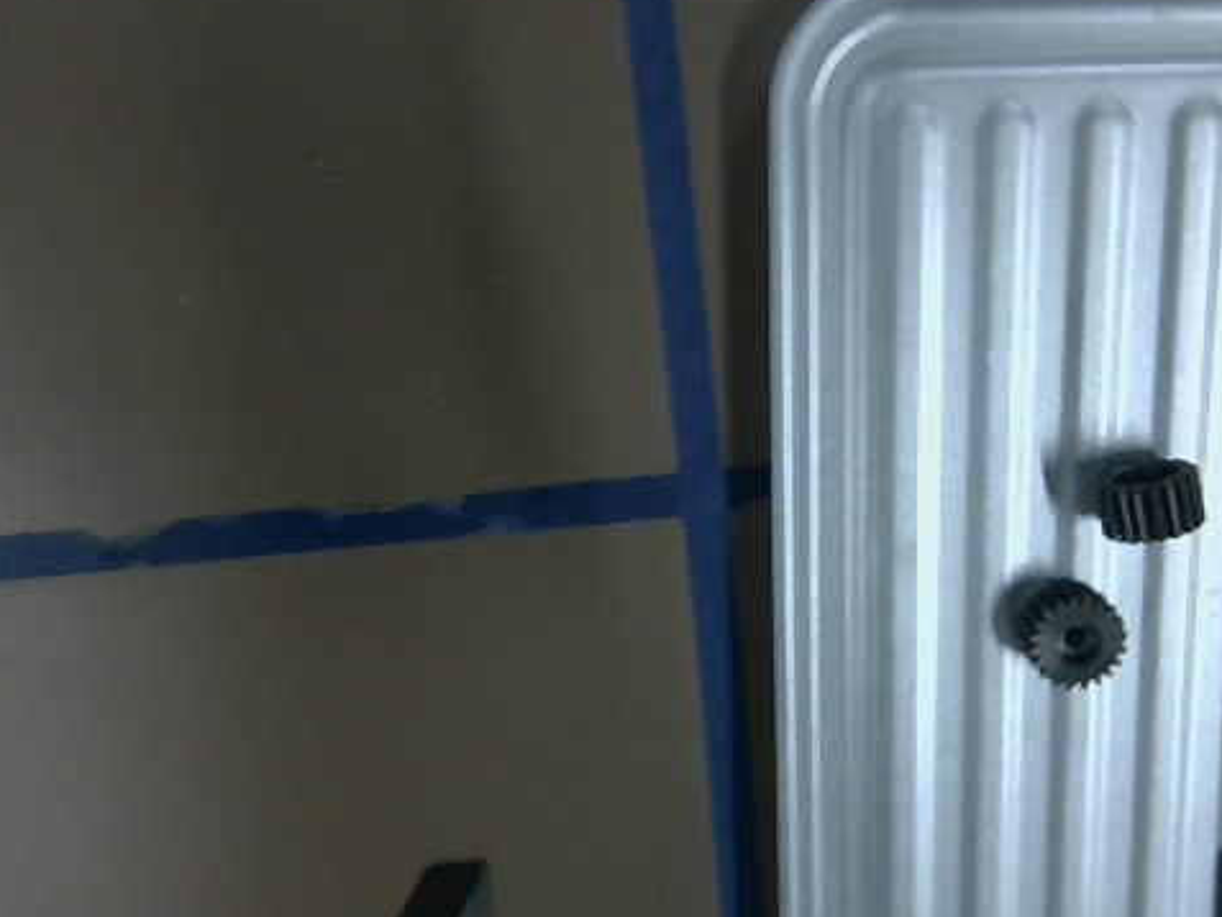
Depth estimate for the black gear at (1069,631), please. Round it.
11 in
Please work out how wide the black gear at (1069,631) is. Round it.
1 in
